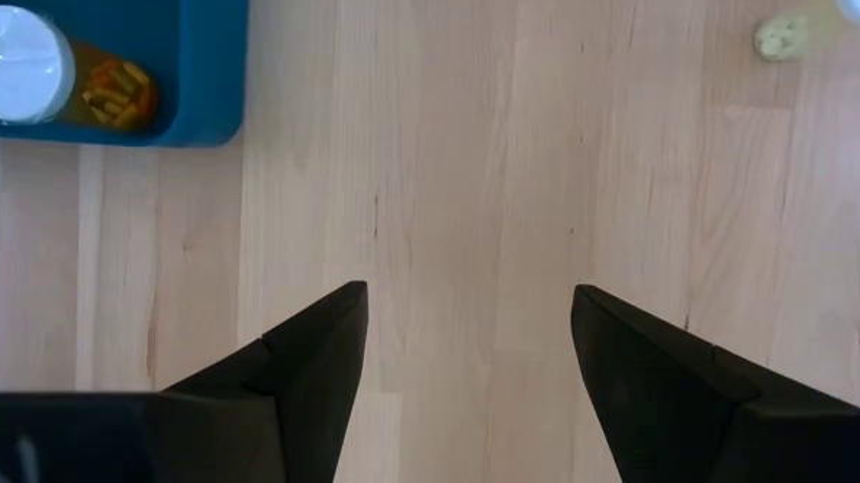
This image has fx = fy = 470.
How far above or below the gripper's pointing line is the bottle near (x=849, y=5) in the wrist camera image?
=> Up: 7 cm.
can u tell if the bottle near (x=849, y=5) is left or right of gripper
=> Right.
The white cap near (x=16, y=57) left of the gripper? (Y/N)
=> Y.
How much more must the gripper move forward for its fingers to be level with the bottle near (x=849, y=5)?
=> About 10 cm.
tcp to the white cap near (x=16, y=57) along the approach axis, how far
=> About 10 cm.
